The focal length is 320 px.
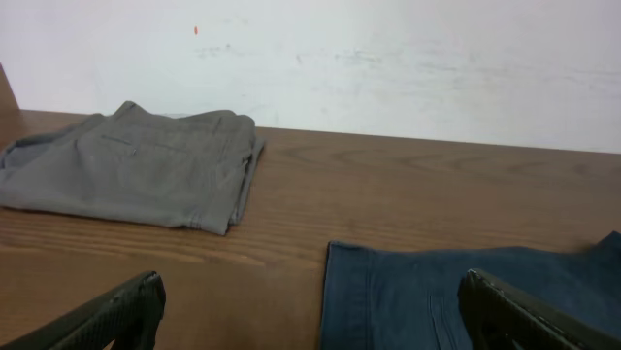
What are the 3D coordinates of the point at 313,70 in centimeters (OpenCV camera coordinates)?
(0.2, -18.3, 54.8)

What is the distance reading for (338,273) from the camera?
31.3cm

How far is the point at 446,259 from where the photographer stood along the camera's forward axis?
341mm

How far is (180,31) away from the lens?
0.513 metres

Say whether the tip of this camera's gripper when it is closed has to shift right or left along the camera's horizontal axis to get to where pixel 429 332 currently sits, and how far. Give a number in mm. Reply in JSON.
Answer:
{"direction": "right", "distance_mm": 100}

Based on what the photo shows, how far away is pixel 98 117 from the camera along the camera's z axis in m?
0.545

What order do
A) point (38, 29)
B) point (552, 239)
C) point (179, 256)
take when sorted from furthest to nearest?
point (38, 29)
point (552, 239)
point (179, 256)

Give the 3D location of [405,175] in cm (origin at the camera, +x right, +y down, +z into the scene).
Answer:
(14.6, -0.1, 49.6)

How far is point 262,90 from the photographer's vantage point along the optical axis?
1.860ft

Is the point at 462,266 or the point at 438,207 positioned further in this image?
the point at 438,207

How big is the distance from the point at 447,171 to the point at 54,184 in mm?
539

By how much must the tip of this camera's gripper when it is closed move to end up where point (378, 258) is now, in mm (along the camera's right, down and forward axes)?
(72, 54, 241)

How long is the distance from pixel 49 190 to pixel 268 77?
0.353 m

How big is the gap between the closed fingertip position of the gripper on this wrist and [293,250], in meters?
0.250

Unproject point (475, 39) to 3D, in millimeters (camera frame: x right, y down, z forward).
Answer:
(273, -228, 521)

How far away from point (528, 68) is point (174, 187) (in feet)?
1.987

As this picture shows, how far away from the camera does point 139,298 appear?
0.269 ft

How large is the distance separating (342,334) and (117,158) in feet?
1.178

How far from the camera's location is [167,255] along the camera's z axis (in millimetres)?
320

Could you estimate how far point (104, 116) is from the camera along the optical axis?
55.7 centimetres

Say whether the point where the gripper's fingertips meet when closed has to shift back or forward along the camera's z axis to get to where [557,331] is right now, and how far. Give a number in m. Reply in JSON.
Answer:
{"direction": "back", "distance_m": 0.035}

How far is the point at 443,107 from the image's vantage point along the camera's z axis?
1.913 ft

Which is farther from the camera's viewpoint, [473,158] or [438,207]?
[473,158]

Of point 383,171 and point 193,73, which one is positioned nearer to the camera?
point 383,171

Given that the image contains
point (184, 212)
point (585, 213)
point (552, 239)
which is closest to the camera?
point (184, 212)

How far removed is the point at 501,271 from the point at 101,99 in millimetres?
685

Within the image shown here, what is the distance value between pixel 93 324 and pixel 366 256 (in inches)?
11.58
